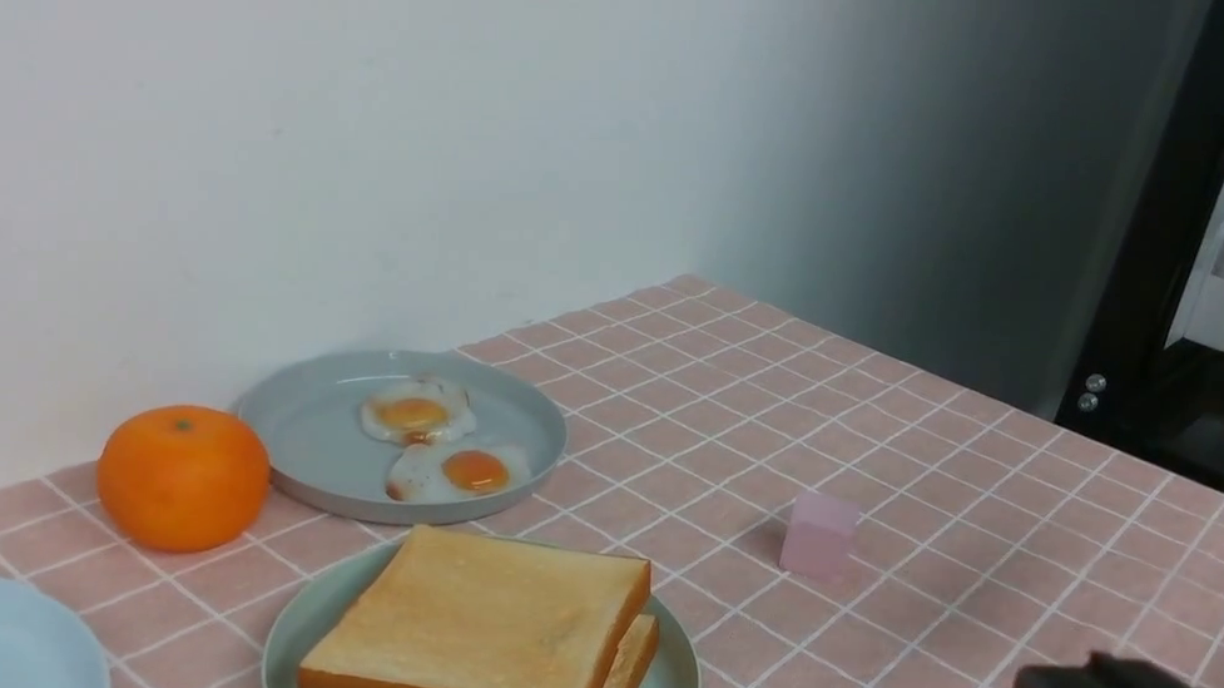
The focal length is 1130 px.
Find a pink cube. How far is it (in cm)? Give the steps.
Position in the image: (824, 518)
Edges: (809, 575), (830, 498)
Apparent size = sqrt((830 - 809)**2 + (575 - 498)**2) = 80 px
True size ~ 4.7 cm
Distance from the camera = focal length * true size / apparent size = 1130 * 4.7 / 80 = 66.4 cm
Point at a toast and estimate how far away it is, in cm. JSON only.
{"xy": [474, 641], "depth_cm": 49.8}
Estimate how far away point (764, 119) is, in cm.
96.8
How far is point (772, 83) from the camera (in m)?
0.956
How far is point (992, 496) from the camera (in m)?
0.775
